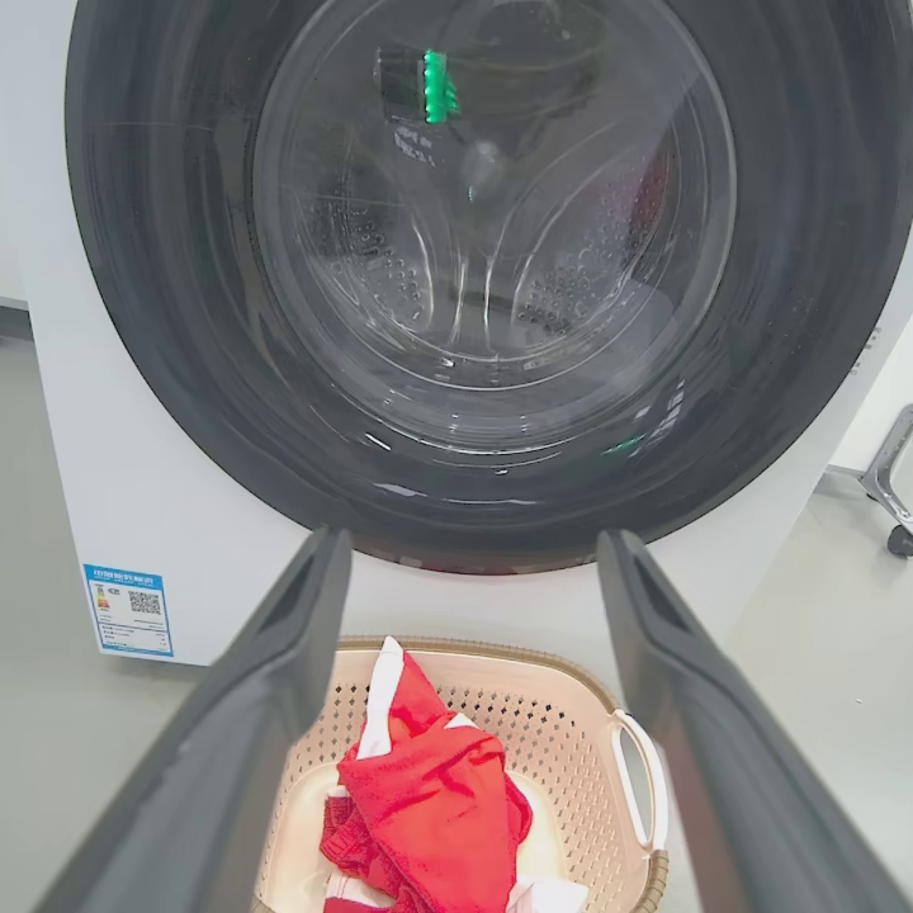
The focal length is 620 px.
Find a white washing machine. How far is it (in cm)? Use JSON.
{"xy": [464, 245], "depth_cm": 38.8}
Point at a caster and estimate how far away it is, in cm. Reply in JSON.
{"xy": [904, 543], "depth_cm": 86.6}
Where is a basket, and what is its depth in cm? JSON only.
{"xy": [531, 699], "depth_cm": 49.0}
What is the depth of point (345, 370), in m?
0.405
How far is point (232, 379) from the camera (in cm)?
37.1
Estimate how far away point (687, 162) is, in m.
0.350
